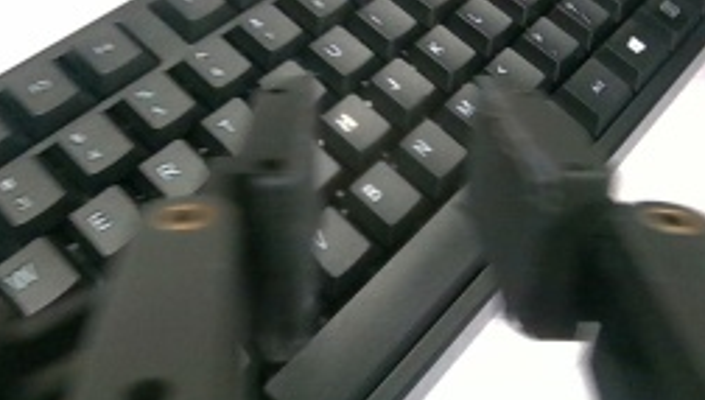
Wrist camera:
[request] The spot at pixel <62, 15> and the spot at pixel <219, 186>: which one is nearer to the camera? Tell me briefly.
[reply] Closer: the spot at pixel <219, 186>
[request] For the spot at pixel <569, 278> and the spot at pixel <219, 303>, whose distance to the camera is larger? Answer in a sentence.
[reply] I think the spot at pixel <569, 278>.
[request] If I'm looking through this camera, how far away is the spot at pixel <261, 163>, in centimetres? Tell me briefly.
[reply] Close to 8.4 cm.
